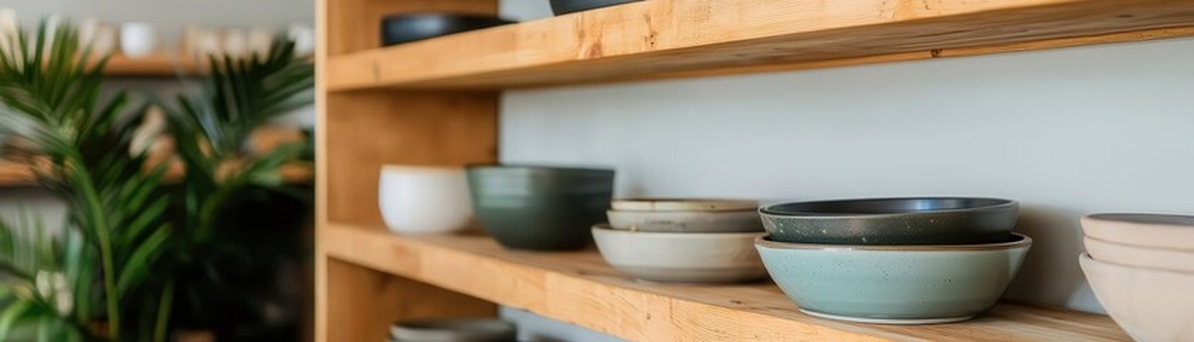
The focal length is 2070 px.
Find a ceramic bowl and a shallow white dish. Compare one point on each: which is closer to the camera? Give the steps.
Ceramic bowl: pixel (893, 280), depth ~ 147.2 cm
Shallow white dish: pixel (682, 255), depth ~ 169.7 cm
Depths: 147.2 < 169.7
Closer to the camera: ceramic bowl
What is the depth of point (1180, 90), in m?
1.49
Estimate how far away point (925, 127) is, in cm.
170.4
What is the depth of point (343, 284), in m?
2.37
